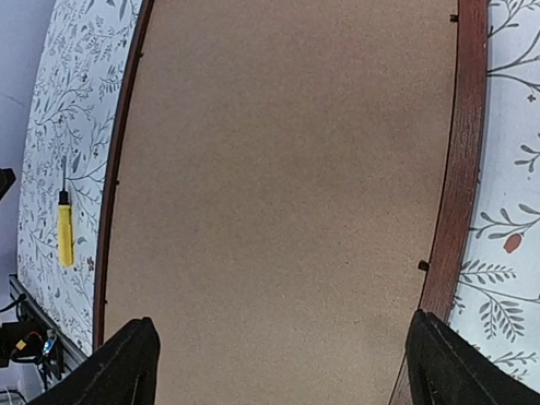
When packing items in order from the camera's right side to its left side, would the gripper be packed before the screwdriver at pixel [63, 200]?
yes
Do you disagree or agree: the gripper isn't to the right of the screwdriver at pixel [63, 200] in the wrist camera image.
disagree
